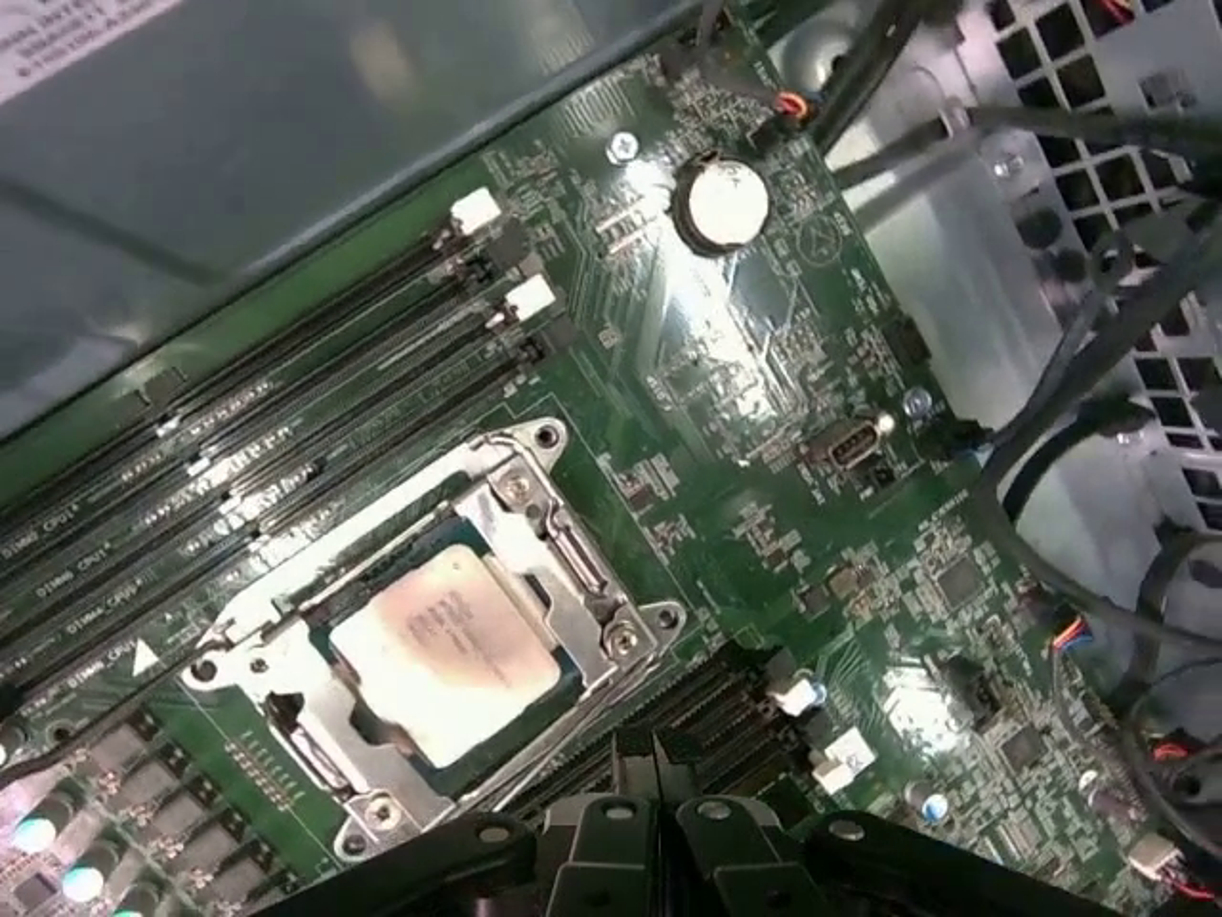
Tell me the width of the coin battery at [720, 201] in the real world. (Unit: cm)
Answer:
Approximately 2.4 cm.
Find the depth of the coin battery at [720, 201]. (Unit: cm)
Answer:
17.8 cm or so.
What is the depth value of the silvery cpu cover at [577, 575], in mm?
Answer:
182 mm.
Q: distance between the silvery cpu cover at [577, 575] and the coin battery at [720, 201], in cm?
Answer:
Roughly 9.5 cm in a straight line.
